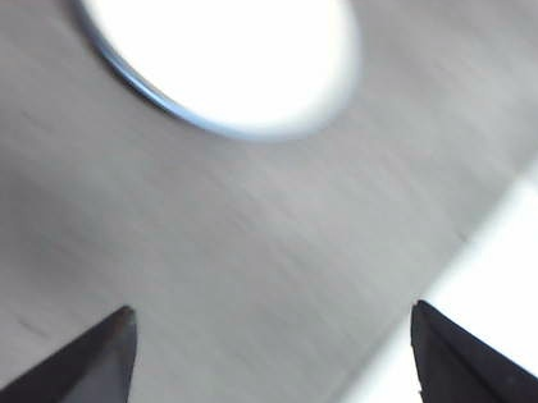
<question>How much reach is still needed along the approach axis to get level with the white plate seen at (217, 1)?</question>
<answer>About 348 mm.</answer>
